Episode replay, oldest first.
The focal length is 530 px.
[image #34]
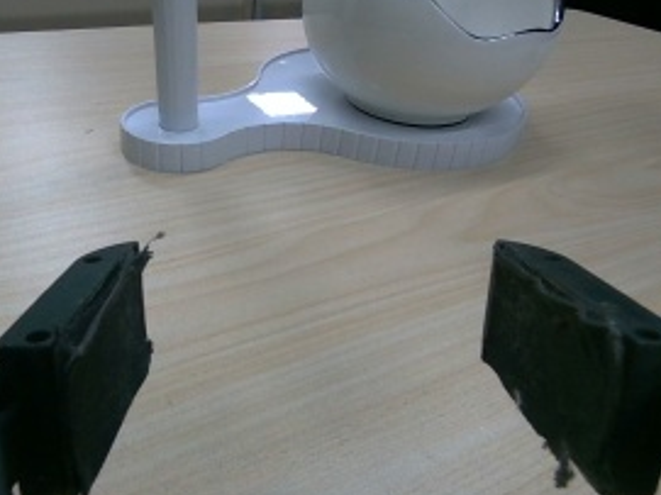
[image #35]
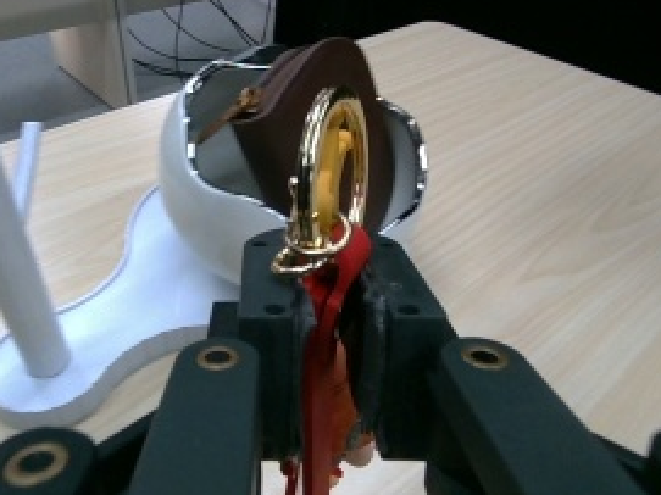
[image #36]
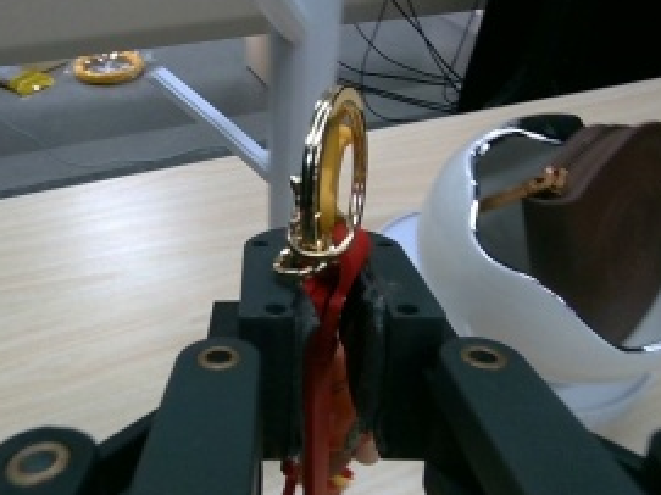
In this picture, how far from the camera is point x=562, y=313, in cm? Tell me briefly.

21.5 cm.

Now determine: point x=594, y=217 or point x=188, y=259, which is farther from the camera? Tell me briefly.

point x=188, y=259

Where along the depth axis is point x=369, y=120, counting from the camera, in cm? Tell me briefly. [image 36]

It's about 189.6 cm away.

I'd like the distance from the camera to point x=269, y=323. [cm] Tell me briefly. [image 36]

The depth is 7.2 cm.

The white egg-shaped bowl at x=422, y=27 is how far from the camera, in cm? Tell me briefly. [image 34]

The camera is 23.7 cm from the white egg-shaped bowl at x=422, y=27.

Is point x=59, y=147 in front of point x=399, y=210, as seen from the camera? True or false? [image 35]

false

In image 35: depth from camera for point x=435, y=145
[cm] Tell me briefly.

44.5 cm or so.

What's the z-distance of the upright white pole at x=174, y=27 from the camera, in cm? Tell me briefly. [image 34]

The camera is 22.8 cm from the upright white pole at x=174, y=27.

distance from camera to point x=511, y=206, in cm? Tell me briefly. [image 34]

Depth: 27.3 cm.

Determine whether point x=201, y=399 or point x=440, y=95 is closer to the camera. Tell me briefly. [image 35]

Point x=201, y=399 is nearer.

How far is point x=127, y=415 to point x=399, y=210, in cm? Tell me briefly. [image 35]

They're about 16.1 cm apart.

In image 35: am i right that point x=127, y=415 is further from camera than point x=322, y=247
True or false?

true

